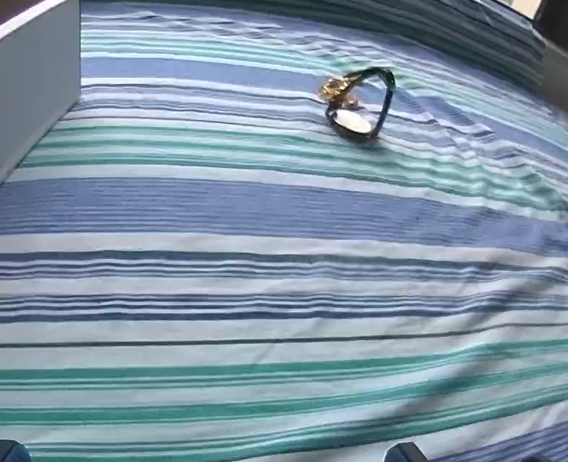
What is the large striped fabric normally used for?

Covering a bed

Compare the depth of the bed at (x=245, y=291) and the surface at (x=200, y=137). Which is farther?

The surface at (x=200, y=137) lies farther out.

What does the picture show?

A dark-banded item with a white oval face and a gold-coloured piece lies on blue, green and white striped fabric, with a pale box-like edge at the left.

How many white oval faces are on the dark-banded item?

One

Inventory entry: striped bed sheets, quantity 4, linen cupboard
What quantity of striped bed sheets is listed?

4

